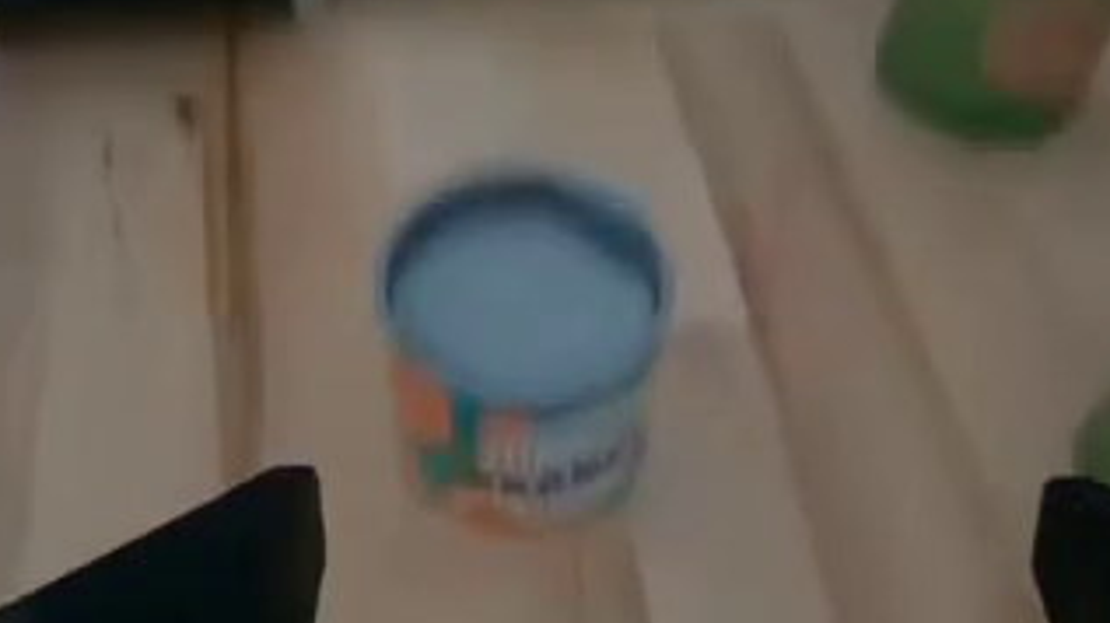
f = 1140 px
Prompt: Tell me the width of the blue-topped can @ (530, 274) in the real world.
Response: ~5.5 cm.

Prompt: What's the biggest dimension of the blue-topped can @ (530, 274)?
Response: ~8.3 cm.

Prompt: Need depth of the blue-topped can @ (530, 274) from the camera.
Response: ~24.6 cm.

